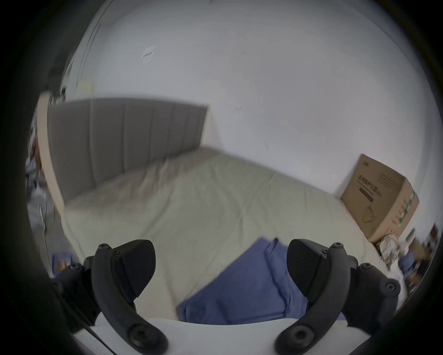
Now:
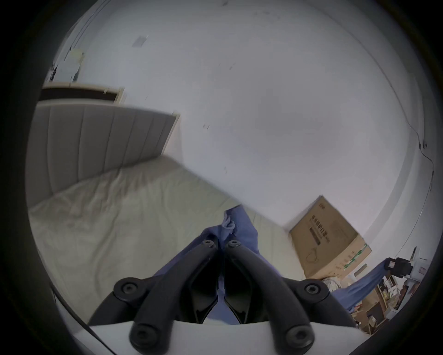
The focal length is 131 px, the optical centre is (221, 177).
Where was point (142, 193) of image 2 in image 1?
[193, 173]
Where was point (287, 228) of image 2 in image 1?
[338, 195]
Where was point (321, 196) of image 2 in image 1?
[362, 154]
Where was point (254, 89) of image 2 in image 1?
[270, 64]
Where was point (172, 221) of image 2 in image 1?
[229, 192]
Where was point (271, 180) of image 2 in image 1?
[312, 146]
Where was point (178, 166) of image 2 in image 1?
[219, 152]
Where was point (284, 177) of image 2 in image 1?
[323, 140]
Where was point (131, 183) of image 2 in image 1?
[179, 167]
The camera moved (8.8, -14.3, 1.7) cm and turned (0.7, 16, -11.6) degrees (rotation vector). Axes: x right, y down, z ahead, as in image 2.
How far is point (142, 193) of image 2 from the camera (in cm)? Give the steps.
In image 1: (193, 173)
Lens distortion: too large to triangulate
Depth ≈ 60.2 cm
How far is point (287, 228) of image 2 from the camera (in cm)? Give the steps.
In image 1: (338, 195)
Lens distortion: too large to triangulate
Depth ≈ 118.5 cm
